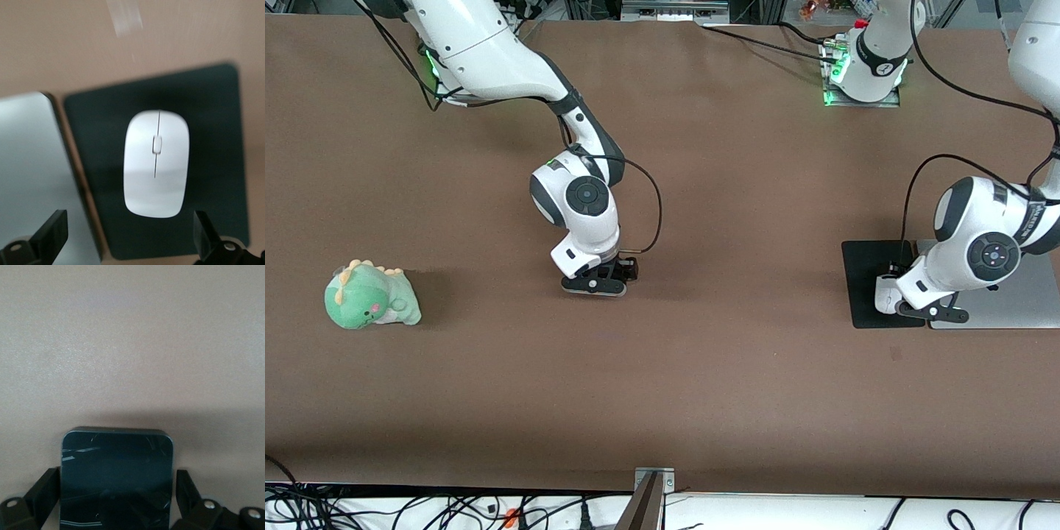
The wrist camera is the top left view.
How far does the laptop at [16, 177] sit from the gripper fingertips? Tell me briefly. 13.7 cm.
